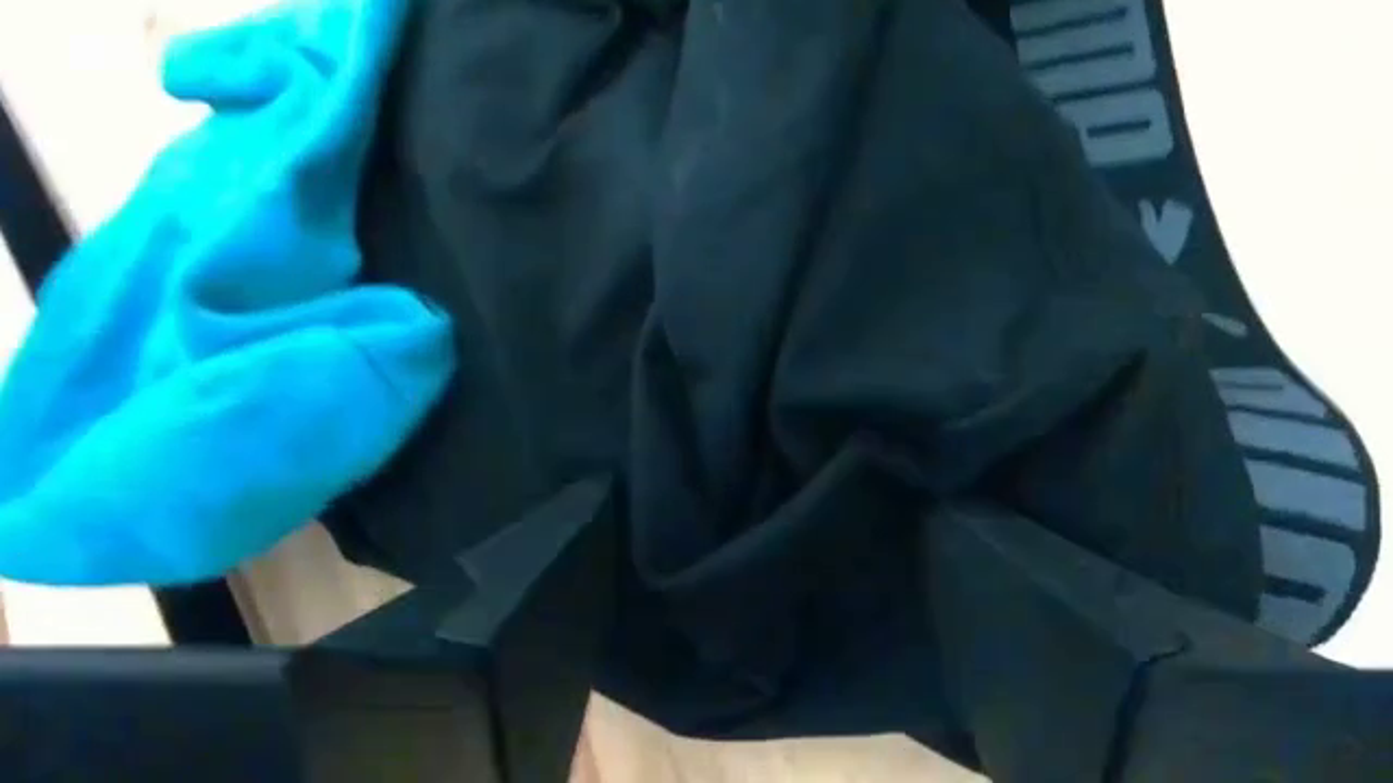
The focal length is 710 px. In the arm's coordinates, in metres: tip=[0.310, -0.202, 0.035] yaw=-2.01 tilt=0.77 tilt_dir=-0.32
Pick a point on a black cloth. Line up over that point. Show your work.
Black cloth: at (752, 218)
Spot straight below the gripper: (767, 521)
Offset right in the picture ≈ 0.000 m
Offset up in the picture ≈ 0.034 m
Picture right, in the arm's axes = (cos(yaw), sin(yaw)) = (cos(-2.01), sin(-2.01)) = (-0.425, -0.905)
Picture up, in the arm's axes = (-sin(yaw), cos(yaw)) = (0.905, -0.425)
Move = offset right × picture right + offset up × picture up = 0.000 × (-0.425, -0.905) + 0.034 × (0.905, -0.425) = (0.031, -0.014) m
Target = tip + move = (0.310, -0.202) + (0.031, -0.014) = (0.341, -0.216) m
Distance to move = √(0.031² + (-0.014)²) = 0.034 m
Lined up already (within 0.02 m)? 0.034 ≥ 0.02, so no
